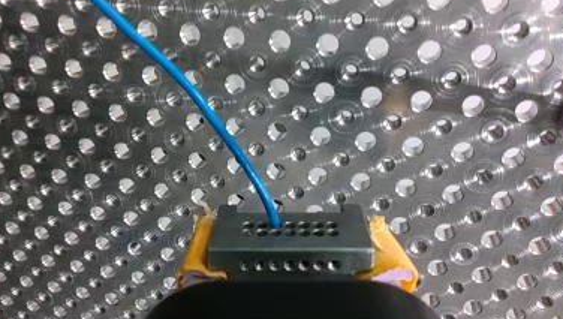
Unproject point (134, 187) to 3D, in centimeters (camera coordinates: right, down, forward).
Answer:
(-7.8, 1.5, 23.8)

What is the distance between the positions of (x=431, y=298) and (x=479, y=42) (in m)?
0.125

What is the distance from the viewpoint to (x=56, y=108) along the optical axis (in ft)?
0.750

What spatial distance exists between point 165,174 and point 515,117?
16.2 cm

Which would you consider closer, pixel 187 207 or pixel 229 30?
pixel 229 30

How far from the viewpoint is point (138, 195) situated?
0.239 metres

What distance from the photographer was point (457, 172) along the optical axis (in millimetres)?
195

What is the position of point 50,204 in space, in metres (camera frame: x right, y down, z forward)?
(-0.131, 0.025, 0.255)

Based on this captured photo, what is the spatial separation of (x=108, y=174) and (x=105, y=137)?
2.1 cm

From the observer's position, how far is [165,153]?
22.5 centimetres

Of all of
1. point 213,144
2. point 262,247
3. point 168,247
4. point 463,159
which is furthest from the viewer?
point 168,247

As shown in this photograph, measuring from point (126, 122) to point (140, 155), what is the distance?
0.058 feet

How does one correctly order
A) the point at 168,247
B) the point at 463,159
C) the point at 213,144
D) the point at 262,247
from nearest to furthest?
the point at 262,247
the point at 463,159
the point at 213,144
the point at 168,247

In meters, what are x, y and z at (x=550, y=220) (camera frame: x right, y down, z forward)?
(0.115, 0.026, 0.194)

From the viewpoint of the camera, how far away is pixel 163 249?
25.0 cm

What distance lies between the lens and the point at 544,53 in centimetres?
17.0

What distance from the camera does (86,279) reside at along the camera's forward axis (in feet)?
0.895

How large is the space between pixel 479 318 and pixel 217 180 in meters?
0.146

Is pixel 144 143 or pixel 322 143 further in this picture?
pixel 144 143

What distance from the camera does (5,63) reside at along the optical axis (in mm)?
225

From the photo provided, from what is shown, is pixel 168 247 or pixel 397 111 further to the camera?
pixel 168 247

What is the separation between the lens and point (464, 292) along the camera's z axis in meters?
0.218

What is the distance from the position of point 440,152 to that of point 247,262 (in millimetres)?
113
